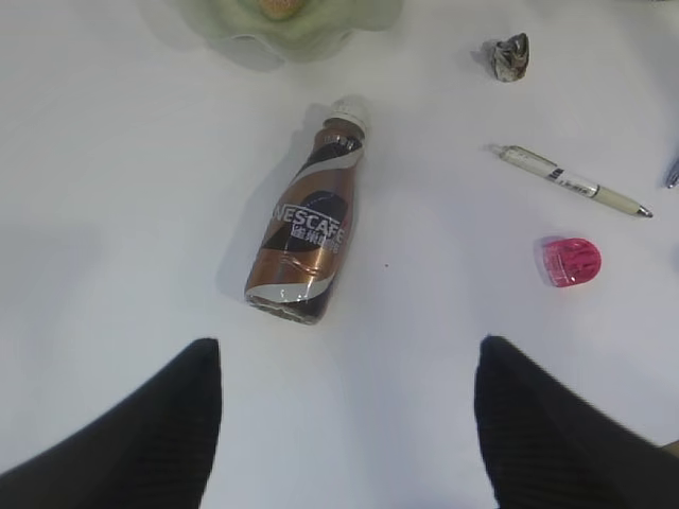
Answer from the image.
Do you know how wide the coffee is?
around 2.1 inches
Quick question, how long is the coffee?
around 6.6 inches
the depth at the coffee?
around 13.6 inches
